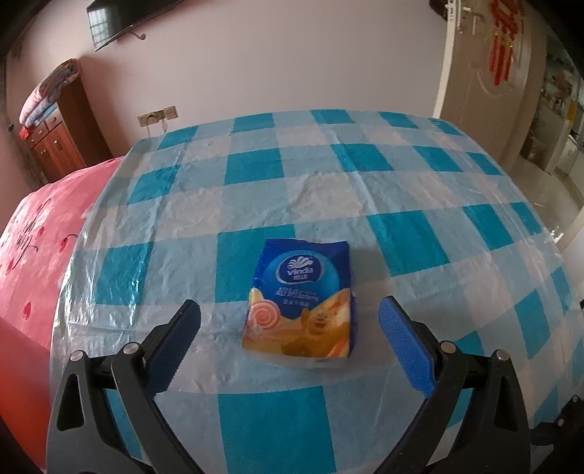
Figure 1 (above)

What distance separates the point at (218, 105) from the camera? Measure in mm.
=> 1168mm
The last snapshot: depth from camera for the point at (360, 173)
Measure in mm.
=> 200mm
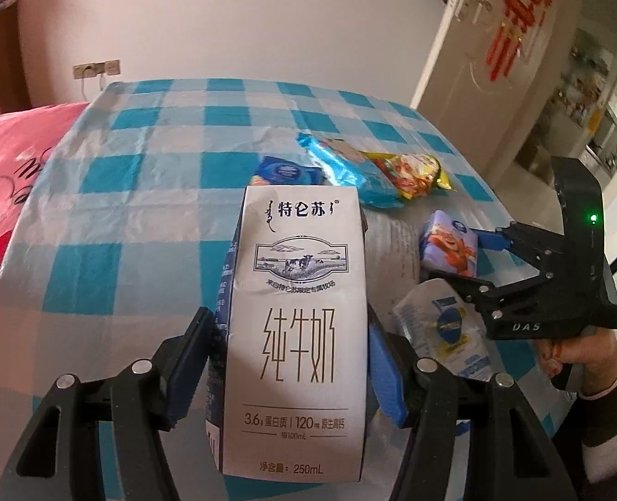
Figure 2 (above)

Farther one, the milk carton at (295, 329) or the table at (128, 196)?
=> the table
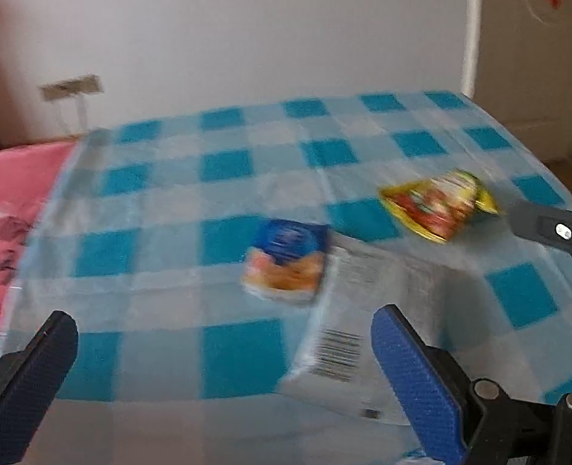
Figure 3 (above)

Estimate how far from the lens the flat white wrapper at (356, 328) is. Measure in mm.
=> 219mm
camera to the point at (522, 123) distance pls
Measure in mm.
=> 1162mm
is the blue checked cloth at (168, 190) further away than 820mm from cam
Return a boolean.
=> false
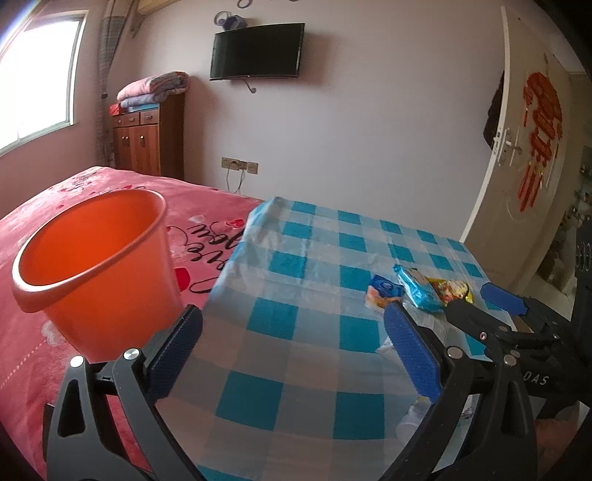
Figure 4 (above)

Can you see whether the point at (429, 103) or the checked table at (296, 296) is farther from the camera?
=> the point at (429, 103)
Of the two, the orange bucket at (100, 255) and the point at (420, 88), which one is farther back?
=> the point at (420, 88)
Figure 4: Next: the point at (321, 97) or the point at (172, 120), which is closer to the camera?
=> the point at (321, 97)
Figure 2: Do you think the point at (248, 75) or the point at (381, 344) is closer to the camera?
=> the point at (381, 344)
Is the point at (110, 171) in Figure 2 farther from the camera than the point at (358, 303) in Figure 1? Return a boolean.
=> true
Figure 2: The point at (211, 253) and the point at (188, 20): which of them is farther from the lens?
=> the point at (188, 20)
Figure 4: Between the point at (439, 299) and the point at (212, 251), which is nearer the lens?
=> the point at (439, 299)
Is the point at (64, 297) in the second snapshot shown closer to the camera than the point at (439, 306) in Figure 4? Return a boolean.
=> true
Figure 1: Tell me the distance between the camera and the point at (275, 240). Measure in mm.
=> 143mm
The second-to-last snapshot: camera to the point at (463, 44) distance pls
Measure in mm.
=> 1313mm
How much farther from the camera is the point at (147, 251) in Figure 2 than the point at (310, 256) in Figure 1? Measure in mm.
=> 40mm
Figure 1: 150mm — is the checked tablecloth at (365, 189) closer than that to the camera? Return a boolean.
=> false
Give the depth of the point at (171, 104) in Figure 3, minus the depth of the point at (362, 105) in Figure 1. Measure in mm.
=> 391mm
